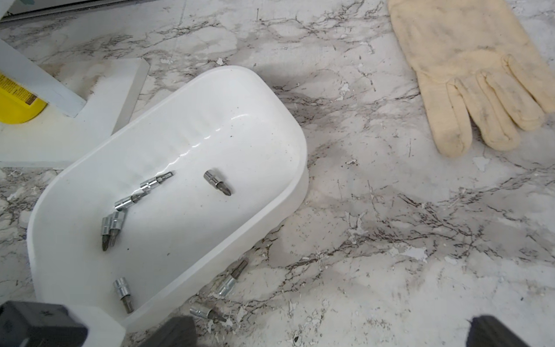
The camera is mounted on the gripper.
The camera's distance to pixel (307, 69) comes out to 367mm.
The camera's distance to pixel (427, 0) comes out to 337mm.
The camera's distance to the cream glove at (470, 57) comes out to 289mm.
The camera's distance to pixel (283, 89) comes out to 365mm.
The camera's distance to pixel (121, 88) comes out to 422mm.
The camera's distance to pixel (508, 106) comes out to 257mm.
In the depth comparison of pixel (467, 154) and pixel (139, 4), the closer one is pixel (467, 154).
